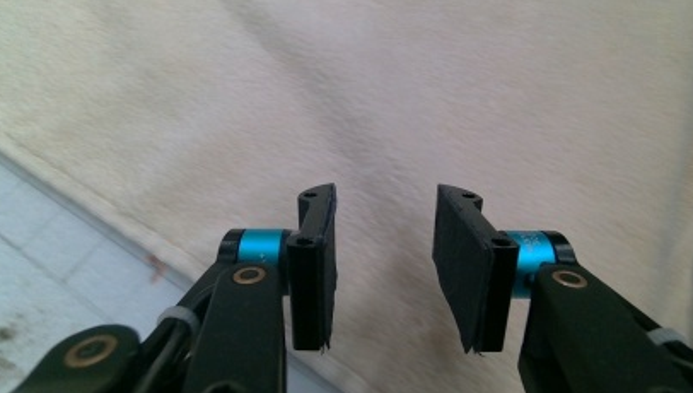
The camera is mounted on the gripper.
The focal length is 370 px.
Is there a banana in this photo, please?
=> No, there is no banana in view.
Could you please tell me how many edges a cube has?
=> A cube has 12 edges.
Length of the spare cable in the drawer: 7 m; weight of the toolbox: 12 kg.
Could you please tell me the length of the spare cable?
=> It is 7 m.
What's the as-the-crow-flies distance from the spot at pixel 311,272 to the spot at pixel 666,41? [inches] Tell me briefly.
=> Somewhere around 9.0 inches.
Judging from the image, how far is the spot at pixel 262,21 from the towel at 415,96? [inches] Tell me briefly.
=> Just about 3.6 inches.
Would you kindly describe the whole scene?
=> Two black gripper jaws with bright blue parts reach in from the bottom of the view, with a gap between them. Beneath them is a large cream-coloured piece of fabric, and a pale tiled surface shows at the lower left.
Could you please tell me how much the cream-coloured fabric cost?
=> I'm sorry, but the photo can't tell me what the fabric cost.
